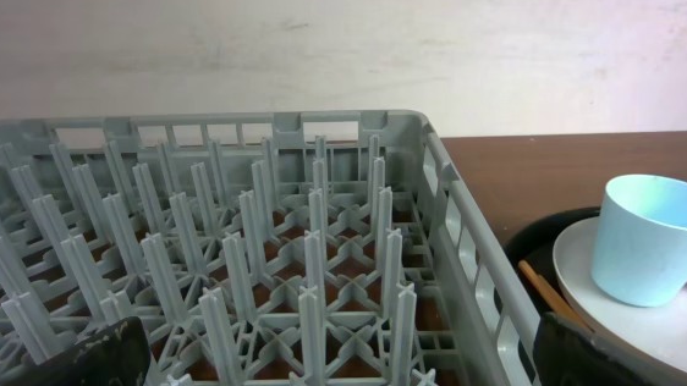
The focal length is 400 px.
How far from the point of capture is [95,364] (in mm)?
75

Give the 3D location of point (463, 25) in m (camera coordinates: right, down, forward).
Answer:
(0.167, -0.233, 0.550)

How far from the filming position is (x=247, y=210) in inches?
11.95

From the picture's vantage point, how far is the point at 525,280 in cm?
34.0

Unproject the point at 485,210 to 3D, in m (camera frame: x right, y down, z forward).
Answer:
(0.160, 0.020, 0.446)

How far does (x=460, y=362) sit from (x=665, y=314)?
183 mm

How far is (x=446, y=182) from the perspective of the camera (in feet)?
1.026

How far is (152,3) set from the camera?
0.527 meters

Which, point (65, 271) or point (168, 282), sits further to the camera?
point (65, 271)

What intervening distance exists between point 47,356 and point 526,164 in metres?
0.547

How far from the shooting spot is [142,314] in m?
0.302

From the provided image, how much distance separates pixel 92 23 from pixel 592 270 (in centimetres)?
66.3

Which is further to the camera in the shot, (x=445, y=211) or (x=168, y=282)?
(x=445, y=211)

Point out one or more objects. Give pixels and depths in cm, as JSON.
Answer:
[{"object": "blue cup", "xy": [654, 237], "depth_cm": 27.5}]

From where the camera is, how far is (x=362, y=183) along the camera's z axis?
1.523ft

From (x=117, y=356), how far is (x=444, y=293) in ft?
0.840

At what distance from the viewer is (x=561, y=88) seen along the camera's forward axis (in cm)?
59.8
